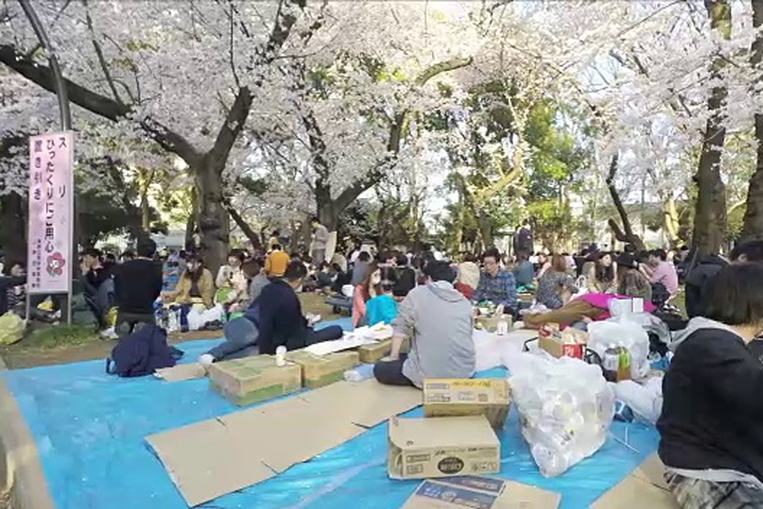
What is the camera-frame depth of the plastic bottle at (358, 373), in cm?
477.0
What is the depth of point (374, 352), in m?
5.207
